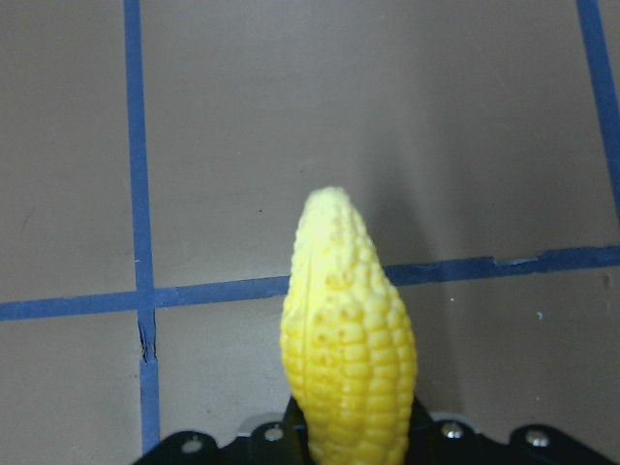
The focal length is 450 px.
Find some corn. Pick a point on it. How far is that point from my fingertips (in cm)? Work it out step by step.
Where the fingertips would meet: pixel (347, 395), depth ≈ 16.0 cm
Corn: pixel (350, 358), depth ≈ 12.6 cm
Ahead = object depth − fingertip depth = 12.6 − 16.0 = -3.4 cm
Right of the fingertips ≈ -0.2 cm
Down from the fingertips ≈ -2.3 cm
Distance = √(ahead² + right² + down²) = √((-3.4)² + (-0.2)² + (-2.3)²) = 4.1 cm
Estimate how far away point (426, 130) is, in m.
0.22
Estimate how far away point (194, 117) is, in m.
0.24
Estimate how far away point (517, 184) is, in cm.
21.2
